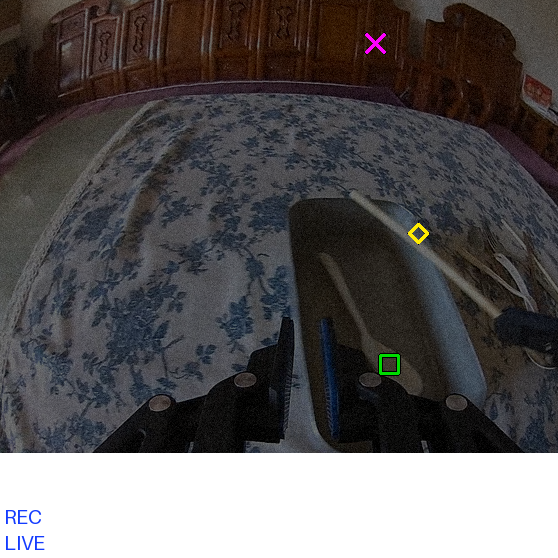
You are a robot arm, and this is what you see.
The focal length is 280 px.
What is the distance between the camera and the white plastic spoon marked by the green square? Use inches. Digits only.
7.6
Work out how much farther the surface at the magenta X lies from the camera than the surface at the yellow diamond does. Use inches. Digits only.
33.0
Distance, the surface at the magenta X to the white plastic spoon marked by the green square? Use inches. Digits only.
54.2
